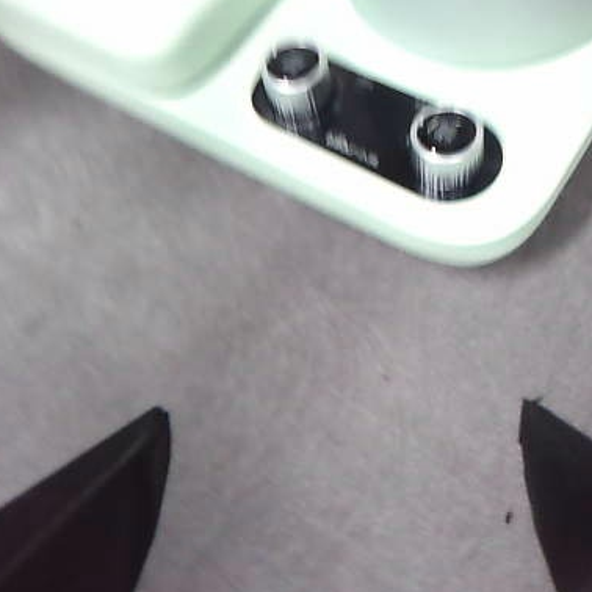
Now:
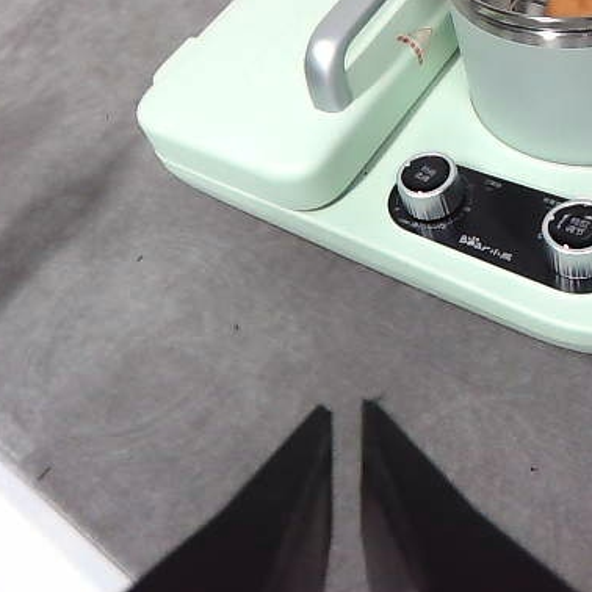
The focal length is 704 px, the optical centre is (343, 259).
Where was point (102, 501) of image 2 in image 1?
out of view
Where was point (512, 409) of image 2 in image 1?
[369, 319]
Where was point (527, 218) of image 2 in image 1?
[396, 122]
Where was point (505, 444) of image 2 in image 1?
[359, 353]
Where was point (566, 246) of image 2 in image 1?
[433, 155]
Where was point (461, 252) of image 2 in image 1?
[326, 156]
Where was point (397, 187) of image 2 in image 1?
[262, 78]
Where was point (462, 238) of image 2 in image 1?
[329, 140]
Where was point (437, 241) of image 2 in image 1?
[302, 142]
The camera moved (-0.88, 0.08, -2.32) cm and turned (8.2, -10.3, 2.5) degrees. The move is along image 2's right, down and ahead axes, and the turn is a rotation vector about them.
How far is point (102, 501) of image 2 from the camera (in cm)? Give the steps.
Match in image 1: out of view, so can't triangulate
Estimated depth ≈ 40.6 cm
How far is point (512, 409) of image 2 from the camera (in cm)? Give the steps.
Match in image 1: (369, 319)
Lens distortion: small
Corrected for the turn = (369, 319) rotated by (-8.2, 10.3, -2.5) degrees = (505, 421)
Disparity in y = 421 − 409 = 12 px
Pixels from centre = 421 − 259 = 162 px
Depth = (focal length × move down − pixels from centre × move ahead) / disparity = (704 × 0.08 − 162 × (-2.32)) / 12 = (56.32 − (-375.84)) / 12 = 432.16 / 12 = 36.0 cm
